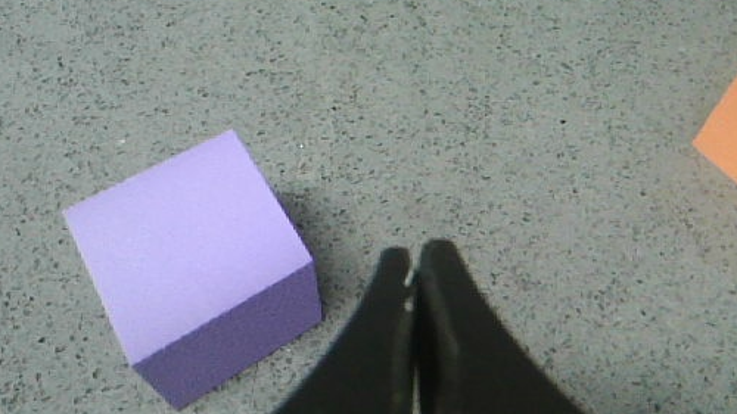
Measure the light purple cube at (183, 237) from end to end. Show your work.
Physical size ≈ 8.1 cm
Edge pixels: (149, 168), (248, 366)
Apparent size = sqrt((248 - 149)^2 + (366 - 168)^2) = 221 px
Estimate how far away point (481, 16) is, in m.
0.376
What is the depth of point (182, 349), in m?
0.227
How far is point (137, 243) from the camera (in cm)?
23.5
